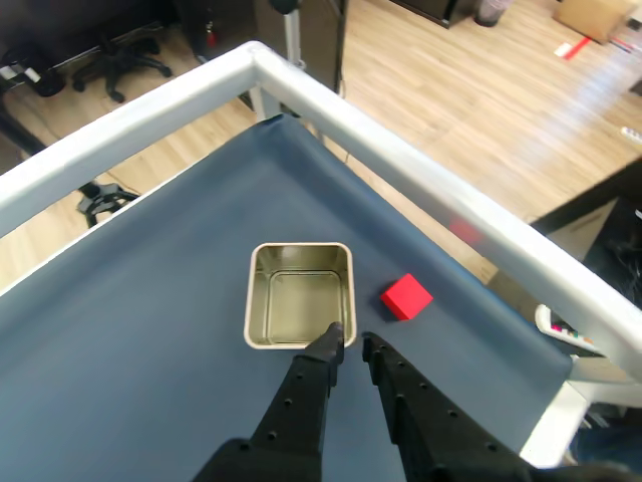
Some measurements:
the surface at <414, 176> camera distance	20.4 cm.
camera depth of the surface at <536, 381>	21.4 cm.
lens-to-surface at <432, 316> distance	23.2 cm.
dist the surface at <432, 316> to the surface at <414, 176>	13.1 cm.
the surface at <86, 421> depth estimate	20.6 cm.
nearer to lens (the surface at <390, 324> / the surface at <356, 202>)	The surface at <390, 324>.
